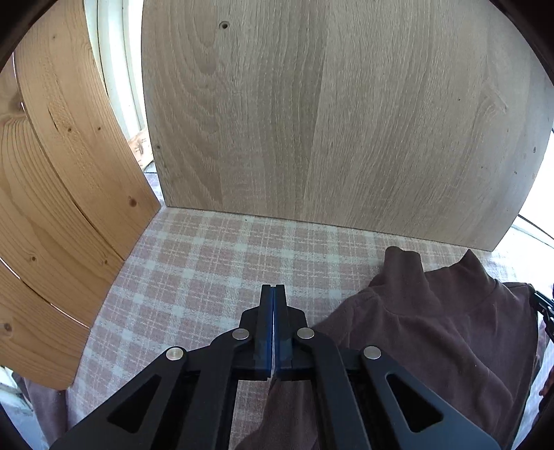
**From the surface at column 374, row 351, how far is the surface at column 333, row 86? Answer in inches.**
Roughly 7.0 inches.

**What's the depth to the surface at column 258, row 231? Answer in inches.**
The depth is 8.6 inches.

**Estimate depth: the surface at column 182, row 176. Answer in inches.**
I'd estimate 8.5 inches.

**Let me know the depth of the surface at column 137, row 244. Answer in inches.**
7.9 inches, roughly.

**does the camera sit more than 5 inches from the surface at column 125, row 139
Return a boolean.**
True

